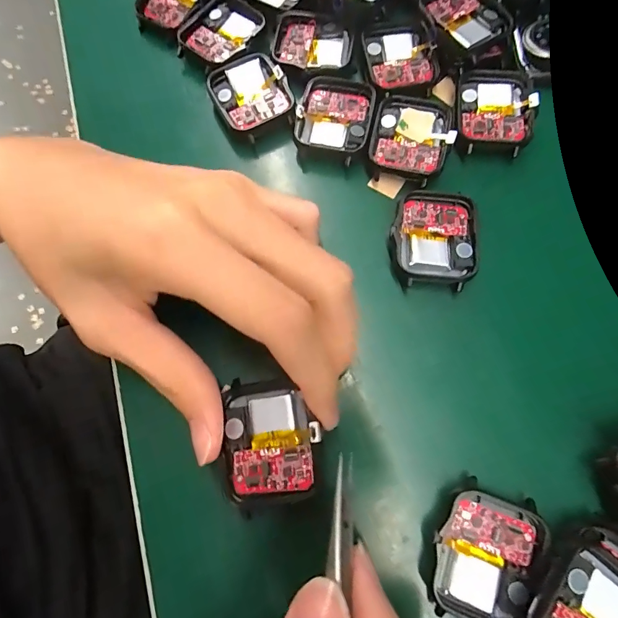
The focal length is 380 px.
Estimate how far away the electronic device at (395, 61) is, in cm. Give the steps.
Edges: (364, 56), (437, 56)
True span: about 3.8 cm
Apparent span = 437 - 364 = 73 px
Depth = focal length * true span / apparent span = 380 * 3.8 / 73 = 19.8 cm
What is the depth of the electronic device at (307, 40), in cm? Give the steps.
Edges: (273, 41), (353, 41)
True span: about 4.3 cm
Apparent span = 353 - 273 = 80 px
Depth = focal length * true span / apparent span = 380 * 4.3 / 80 = 20.4 cm
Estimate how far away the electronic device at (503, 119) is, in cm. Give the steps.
Edges: (512, 71), (512, 158)
True span: about 4.3 cm
Apparent span = 158 - 71 = 87 px
Depth = focal length * true span / apparent span = 380 * 4.3 / 87 = 18.8 cm
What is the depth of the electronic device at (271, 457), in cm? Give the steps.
Edges: (249, 382), (249, 518)
True span: about 5.0 cm
Apparent span = 518 - 382 = 136 px
Depth = focal length * true span / apparent span = 380 * 5.0 / 136 = 14.0 cm
